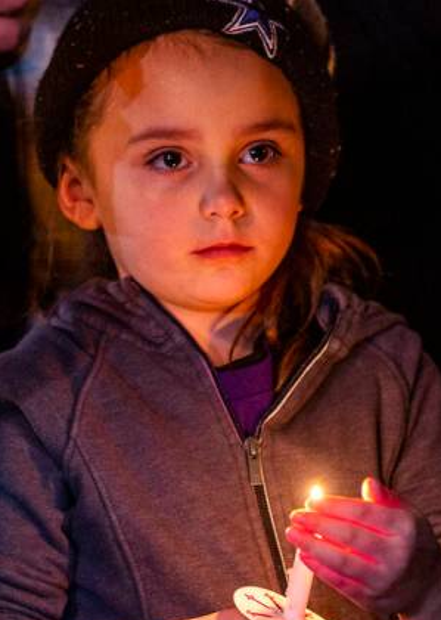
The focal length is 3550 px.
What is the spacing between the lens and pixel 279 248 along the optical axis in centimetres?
348

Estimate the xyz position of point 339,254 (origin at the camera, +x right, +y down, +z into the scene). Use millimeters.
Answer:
(132, -61, 3917)

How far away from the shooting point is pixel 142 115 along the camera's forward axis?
353 centimetres

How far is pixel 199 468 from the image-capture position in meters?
3.36

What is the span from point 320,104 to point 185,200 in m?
0.29

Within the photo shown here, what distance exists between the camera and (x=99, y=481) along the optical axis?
3.32 m

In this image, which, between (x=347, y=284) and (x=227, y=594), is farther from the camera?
(x=347, y=284)

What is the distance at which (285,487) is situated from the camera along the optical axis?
337cm

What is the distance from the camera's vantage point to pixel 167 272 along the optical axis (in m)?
3.44

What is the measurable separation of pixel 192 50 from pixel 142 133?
108 mm

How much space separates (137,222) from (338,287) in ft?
0.95

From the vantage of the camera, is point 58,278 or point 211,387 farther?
point 58,278

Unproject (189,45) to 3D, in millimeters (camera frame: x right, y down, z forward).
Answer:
(-31, -266, 3568)

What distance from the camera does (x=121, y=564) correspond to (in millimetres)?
3292

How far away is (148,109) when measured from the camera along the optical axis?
3.52m

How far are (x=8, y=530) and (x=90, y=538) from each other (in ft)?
0.29

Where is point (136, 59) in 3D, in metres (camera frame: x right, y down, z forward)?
(-0.09, -0.25, 3.59)

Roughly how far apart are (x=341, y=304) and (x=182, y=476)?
34 cm

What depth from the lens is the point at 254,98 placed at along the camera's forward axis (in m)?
3.54

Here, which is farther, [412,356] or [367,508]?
[412,356]

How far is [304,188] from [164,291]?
12.7 inches
